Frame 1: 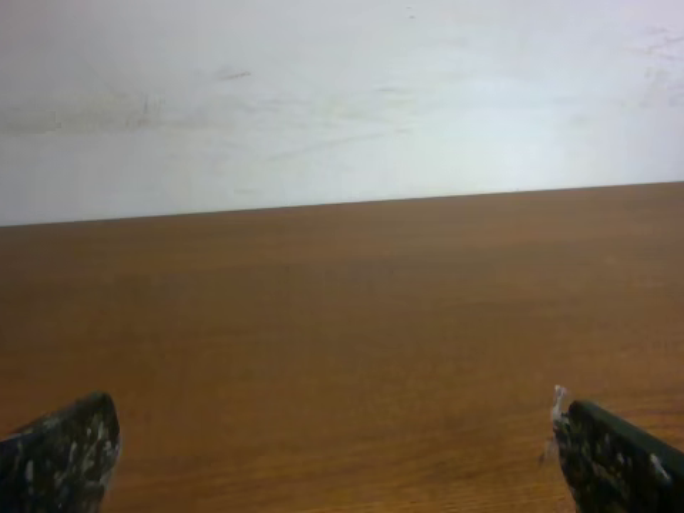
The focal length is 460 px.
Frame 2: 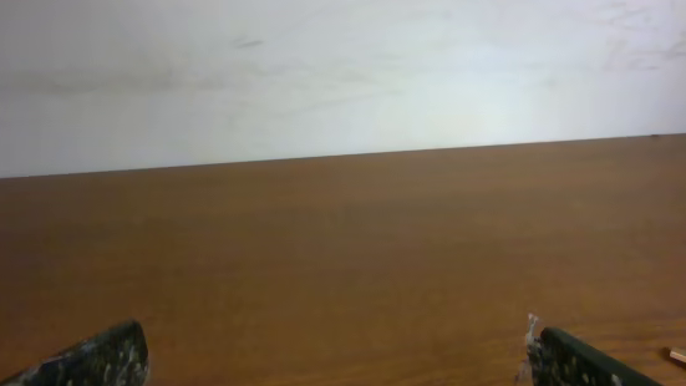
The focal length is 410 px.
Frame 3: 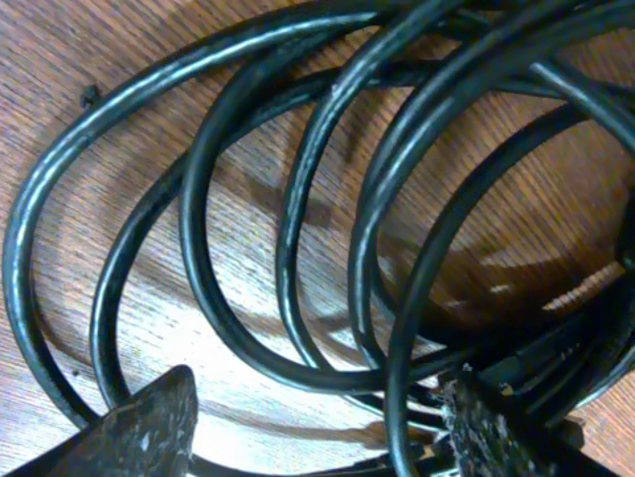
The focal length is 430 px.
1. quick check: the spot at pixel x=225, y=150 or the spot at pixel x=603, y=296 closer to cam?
The nearer one is the spot at pixel x=225, y=150.
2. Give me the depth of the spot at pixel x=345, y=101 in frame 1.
Depth: 58.1 centimeters.
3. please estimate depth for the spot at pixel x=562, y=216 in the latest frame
The spot at pixel x=562, y=216 in the latest frame sits about 13.2 centimeters away.
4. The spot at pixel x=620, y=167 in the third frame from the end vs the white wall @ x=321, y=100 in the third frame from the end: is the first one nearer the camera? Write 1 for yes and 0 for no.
0
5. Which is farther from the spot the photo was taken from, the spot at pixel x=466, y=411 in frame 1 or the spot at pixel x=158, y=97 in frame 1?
The spot at pixel x=158, y=97 in frame 1 is deeper.
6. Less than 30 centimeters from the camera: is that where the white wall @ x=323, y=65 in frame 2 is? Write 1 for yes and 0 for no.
0
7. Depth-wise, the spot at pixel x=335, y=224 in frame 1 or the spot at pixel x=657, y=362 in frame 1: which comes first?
The nearer one is the spot at pixel x=657, y=362 in frame 1.
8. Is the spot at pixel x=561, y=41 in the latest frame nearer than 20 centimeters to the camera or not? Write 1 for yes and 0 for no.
1
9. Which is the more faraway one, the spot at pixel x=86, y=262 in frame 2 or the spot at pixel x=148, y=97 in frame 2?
Probably the spot at pixel x=148, y=97 in frame 2.
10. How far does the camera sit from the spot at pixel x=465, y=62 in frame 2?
59.9 centimeters or so.
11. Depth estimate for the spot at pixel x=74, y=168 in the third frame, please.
Close to 10.0 centimeters.
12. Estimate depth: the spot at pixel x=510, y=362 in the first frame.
About 36.0 centimeters.
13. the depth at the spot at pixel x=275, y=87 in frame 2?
It's 58.9 centimeters away.
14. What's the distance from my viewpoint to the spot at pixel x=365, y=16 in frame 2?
55.7 centimeters or so.
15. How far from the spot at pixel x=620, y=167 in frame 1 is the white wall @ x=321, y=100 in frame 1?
roughly 44.5 centimeters
